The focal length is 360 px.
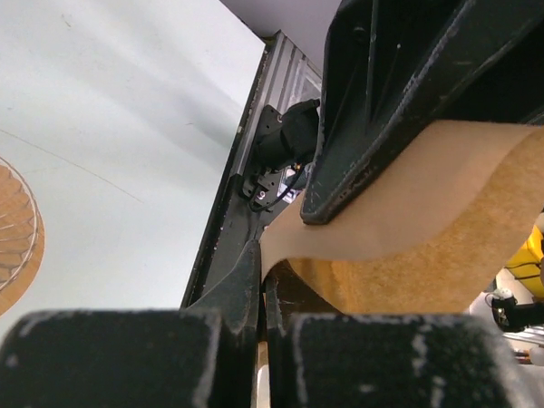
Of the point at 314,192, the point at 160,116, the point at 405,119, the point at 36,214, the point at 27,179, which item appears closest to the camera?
the point at 405,119

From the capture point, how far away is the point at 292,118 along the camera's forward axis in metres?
0.52

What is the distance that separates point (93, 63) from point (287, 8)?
16.80 inches

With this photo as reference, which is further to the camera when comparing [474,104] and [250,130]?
[250,130]

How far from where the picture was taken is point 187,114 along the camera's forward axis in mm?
536

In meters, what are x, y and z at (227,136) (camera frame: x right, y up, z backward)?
(-0.074, 0.111, -0.580)

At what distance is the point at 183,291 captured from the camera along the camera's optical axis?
17.98 inches

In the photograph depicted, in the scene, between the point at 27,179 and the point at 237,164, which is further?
the point at 237,164

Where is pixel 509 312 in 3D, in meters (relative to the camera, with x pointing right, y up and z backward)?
(0.623, -0.285, -0.926)

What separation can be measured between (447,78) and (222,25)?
2.081 feet

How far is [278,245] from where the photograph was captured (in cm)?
11.8

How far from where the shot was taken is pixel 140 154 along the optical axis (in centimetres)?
46.5

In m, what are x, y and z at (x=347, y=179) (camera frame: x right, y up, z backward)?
(0.023, 0.007, -0.110)

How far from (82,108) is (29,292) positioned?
22.1cm

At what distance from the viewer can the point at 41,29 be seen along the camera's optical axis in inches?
16.47

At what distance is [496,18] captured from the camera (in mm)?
86

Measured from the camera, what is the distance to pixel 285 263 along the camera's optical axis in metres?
0.11

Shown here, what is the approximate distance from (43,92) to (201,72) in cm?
24.7

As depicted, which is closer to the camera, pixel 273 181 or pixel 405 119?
pixel 405 119

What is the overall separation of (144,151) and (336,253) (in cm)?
41.7

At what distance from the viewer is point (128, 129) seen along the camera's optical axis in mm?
463

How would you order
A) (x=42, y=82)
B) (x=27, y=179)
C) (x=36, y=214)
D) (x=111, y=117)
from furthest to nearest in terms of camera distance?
1. (x=111, y=117)
2. (x=42, y=82)
3. (x=27, y=179)
4. (x=36, y=214)

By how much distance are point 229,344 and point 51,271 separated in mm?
390
